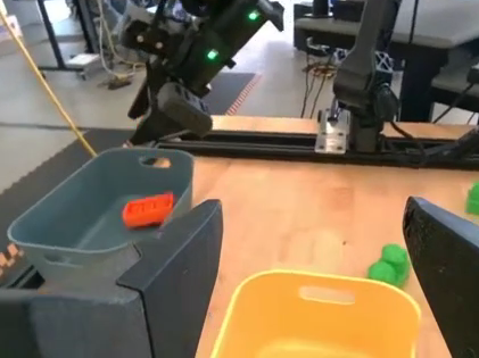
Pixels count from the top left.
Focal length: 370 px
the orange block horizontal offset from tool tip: Left by 17.7 cm
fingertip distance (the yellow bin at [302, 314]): 24.8 cm
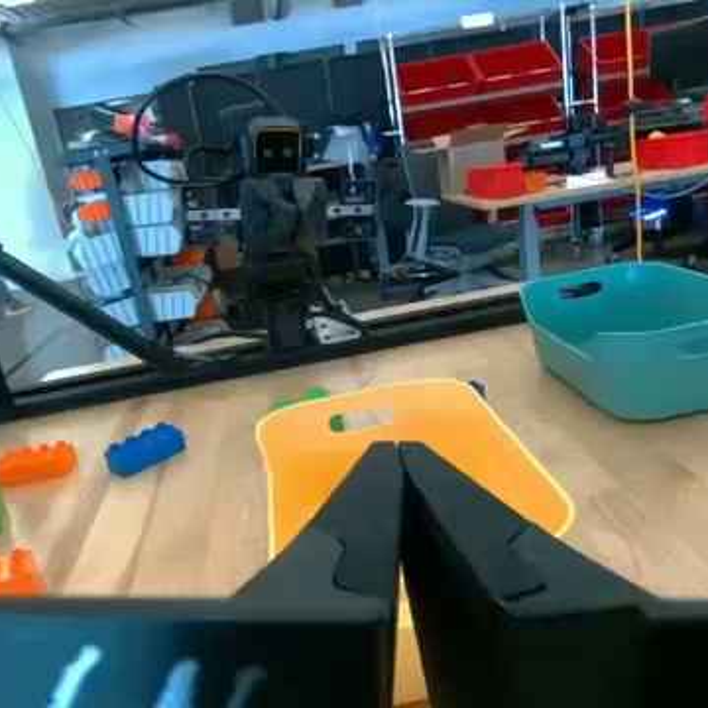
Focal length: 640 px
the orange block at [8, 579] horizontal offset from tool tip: Left by 21.1 cm
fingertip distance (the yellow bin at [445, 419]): 30.9 cm
